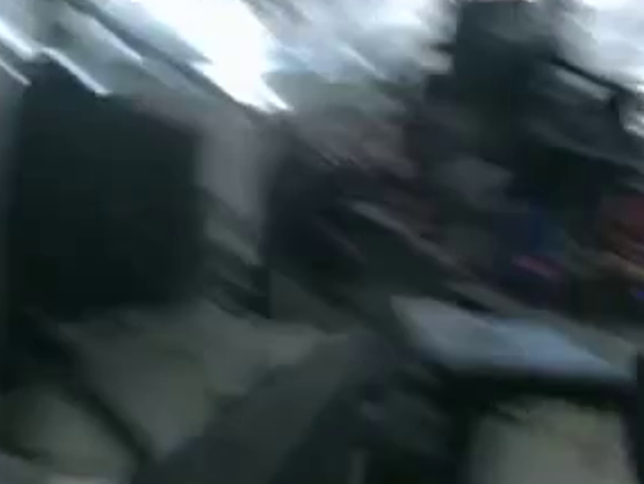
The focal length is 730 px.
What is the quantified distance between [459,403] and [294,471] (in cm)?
108.3

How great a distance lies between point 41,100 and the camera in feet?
4.917

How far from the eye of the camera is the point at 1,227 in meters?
1.464

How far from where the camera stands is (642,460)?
0.303ft

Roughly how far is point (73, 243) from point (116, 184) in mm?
140

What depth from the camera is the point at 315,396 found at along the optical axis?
0.083m

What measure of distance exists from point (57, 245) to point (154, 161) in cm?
24.5

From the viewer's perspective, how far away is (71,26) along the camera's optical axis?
3034 millimetres

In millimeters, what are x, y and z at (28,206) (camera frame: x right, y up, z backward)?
(-547, 67, -1472)

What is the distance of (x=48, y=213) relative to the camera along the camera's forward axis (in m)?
1.478

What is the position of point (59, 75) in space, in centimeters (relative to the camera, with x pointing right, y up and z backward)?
(-50.7, 32.7, -151.7)

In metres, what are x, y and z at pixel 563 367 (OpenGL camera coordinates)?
(0.380, -0.197, -1.116)

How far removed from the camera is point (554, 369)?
43.63 inches

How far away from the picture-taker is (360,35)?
322.9 centimetres

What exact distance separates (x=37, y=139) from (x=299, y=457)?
153.0cm

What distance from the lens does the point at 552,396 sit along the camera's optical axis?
3.650ft
